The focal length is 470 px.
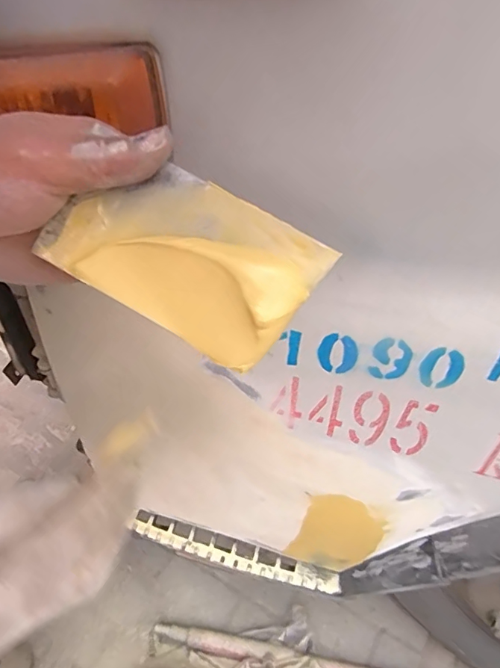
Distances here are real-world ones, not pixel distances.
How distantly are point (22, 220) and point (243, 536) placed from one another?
1.882 feet

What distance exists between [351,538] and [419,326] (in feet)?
1.125

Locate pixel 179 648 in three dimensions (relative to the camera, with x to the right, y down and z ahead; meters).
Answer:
(-0.150, 0.668, 1.000)

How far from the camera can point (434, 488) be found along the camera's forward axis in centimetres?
45.8

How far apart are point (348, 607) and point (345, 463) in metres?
0.782

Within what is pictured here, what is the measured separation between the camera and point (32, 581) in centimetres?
23.4

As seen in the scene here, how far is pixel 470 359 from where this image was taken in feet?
1.115

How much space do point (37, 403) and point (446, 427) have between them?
128.0 cm

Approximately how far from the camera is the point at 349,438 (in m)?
0.442

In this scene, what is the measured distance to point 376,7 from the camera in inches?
9.00

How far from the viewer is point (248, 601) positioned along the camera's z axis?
107.9 cm

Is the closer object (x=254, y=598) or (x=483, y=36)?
(x=483, y=36)

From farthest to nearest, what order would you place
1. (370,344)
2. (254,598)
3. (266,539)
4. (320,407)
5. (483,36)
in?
(254,598) > (266,539) > (320,407) > (370,344) > (483,36)

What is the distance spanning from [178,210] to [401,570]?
1.730ft

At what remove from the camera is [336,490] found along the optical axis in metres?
0.508

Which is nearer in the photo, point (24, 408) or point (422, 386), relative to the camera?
point (422, 386)

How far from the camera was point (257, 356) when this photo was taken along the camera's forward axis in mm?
228

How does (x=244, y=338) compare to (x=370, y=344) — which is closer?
(x=244, y=338)

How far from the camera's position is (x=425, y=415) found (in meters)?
0.391

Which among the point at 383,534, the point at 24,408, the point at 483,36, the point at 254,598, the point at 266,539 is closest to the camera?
the point at 483,36

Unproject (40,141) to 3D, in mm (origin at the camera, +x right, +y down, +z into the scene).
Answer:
(-95, -88, 214)

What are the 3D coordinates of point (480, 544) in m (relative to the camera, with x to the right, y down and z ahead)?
(0.238, 0.216, 0.483)

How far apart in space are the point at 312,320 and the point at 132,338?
171 millimetres
